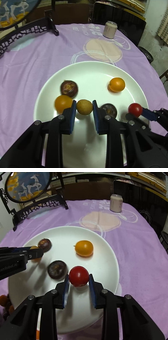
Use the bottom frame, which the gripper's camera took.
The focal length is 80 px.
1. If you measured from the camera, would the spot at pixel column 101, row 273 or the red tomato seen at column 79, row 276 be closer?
The red tomato seen at column 79, row 276, it seems.
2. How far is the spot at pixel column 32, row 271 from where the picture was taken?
It's 166 mm away.
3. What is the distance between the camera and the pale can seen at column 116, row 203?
The pale can seen at column 116, row 203 sits about 293 mm away.
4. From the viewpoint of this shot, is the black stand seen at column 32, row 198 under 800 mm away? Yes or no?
Yes
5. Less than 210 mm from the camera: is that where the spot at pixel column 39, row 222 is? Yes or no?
No
